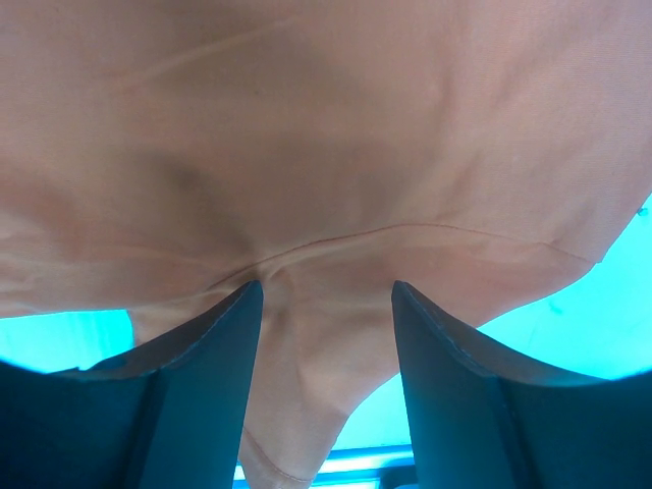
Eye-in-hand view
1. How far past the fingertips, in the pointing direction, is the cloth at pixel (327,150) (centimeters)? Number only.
3.4
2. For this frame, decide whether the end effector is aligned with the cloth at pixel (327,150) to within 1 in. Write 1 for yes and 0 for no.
0
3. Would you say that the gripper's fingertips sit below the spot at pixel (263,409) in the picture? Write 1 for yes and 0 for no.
0
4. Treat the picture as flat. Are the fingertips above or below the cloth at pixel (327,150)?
below
